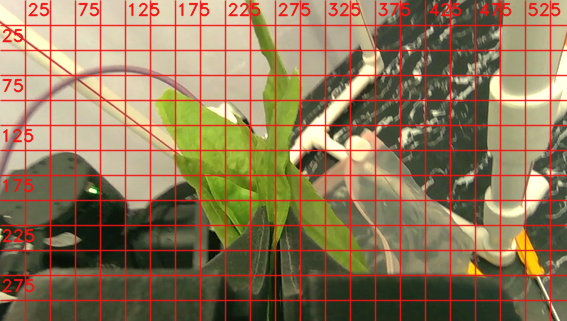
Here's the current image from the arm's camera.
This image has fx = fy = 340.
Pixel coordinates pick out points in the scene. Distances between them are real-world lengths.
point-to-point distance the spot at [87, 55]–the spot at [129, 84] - 7.8 centimetres.
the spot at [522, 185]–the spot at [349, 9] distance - 42.3 centimetres.
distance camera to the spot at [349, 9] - 57.0 centimetres.
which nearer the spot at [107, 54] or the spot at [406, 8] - The spot at [107, 54].
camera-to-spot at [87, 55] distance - 52.8 centimetres.
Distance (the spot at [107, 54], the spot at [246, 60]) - 25.3 centimetres.
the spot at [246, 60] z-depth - 67.9 centimetres.
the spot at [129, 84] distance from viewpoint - 58.5 centimetres.
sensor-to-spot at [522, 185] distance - 25.4 centimetres.
